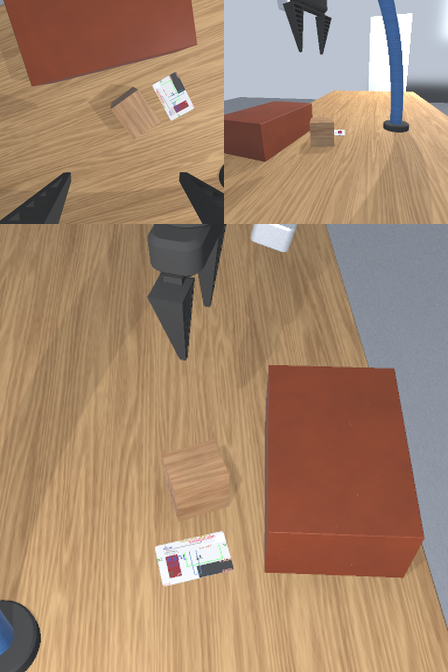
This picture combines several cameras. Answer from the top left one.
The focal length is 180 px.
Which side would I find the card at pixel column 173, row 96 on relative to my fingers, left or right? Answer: right
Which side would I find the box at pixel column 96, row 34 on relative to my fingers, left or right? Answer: left
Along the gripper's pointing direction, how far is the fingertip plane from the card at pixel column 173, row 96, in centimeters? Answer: 25.2
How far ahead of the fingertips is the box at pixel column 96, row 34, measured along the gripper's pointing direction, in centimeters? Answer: 15.8
